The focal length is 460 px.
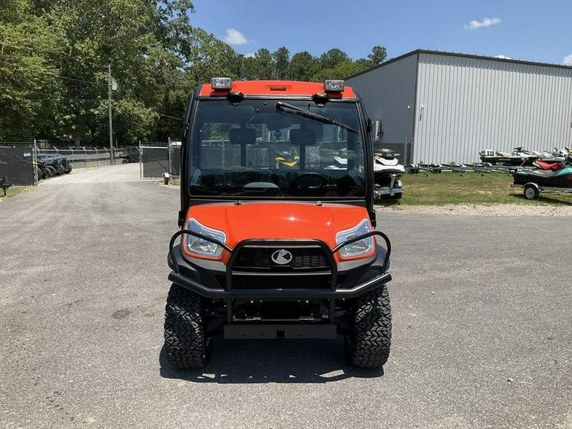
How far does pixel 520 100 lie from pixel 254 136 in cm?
2933

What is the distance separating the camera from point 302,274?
325 cm

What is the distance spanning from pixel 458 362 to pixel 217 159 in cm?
266

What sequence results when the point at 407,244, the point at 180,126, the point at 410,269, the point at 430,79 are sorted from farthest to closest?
1. the point at 180,126
2. the point at 430,79
3. the point at 407,244
4. the point at 410,269

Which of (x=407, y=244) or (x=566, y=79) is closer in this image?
(x=407, y=244)

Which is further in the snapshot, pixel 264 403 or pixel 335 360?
pixel 335 360

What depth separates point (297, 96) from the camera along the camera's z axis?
407cm

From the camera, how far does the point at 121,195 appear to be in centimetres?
1702

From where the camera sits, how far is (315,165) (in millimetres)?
4051

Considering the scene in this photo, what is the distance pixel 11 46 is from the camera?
30359mm

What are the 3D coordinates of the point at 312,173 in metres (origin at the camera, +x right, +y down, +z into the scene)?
(0.23, -0.36, 4.03)

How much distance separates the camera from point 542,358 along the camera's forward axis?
12.7 ft

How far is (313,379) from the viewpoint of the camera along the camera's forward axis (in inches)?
139

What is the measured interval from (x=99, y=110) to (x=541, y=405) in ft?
149

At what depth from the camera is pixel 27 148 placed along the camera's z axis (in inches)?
790

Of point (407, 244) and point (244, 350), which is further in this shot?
point (407, 244)

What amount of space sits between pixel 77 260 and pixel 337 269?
17.7ft

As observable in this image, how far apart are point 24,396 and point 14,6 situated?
3974cm

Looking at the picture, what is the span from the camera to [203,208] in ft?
12.4

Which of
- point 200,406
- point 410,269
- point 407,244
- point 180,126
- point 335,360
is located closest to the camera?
point 200,406

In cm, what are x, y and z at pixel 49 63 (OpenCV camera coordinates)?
(-2096, -1343, 4078)

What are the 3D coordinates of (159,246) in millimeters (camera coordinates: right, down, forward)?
(-2249, 564, 8148)

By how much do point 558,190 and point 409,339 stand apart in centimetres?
1202
